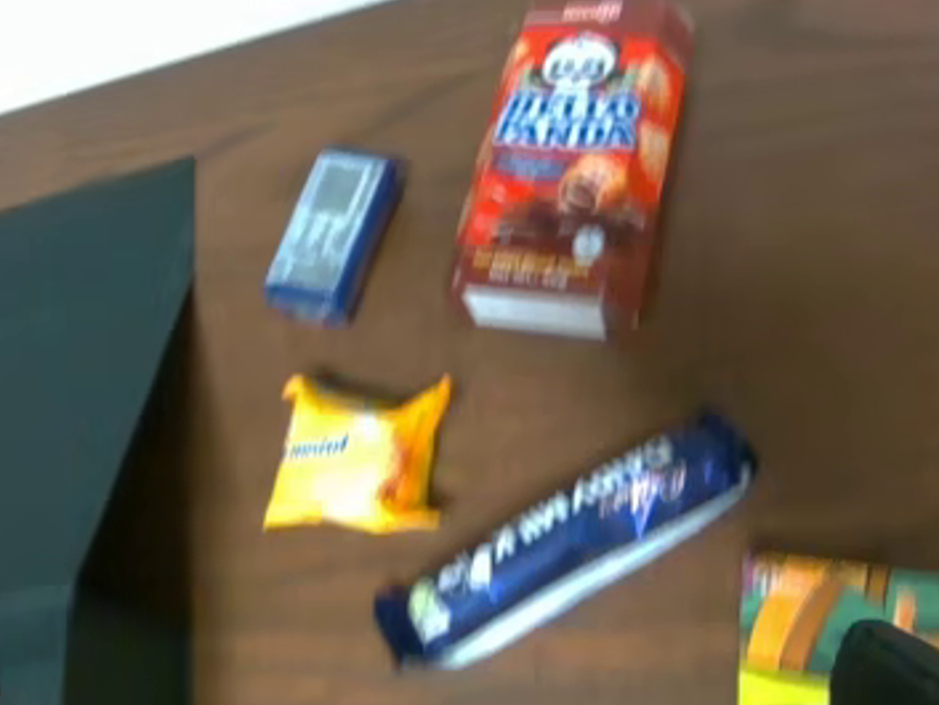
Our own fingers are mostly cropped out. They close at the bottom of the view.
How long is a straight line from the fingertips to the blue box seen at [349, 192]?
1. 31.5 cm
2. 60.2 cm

1

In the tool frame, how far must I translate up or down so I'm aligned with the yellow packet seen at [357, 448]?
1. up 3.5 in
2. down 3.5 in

2

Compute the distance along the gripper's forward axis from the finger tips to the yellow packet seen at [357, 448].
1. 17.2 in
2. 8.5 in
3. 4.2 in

2

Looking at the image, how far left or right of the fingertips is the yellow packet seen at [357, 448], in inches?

Left 0.7 in.

